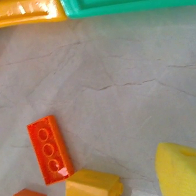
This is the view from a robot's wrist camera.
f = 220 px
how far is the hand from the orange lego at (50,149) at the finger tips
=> 14.1 centimeters
